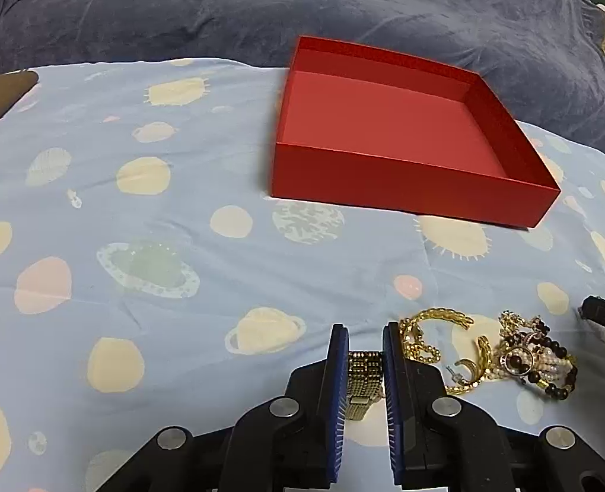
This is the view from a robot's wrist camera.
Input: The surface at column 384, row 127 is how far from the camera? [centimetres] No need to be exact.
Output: 36 cm
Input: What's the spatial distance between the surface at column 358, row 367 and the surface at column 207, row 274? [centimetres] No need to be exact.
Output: 14 cm
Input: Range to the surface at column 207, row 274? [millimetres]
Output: 221 mm
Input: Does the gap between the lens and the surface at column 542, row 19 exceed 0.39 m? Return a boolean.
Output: true
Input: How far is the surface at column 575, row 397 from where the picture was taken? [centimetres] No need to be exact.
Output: 19 cm
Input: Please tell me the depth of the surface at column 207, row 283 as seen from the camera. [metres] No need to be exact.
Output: 0.22 m
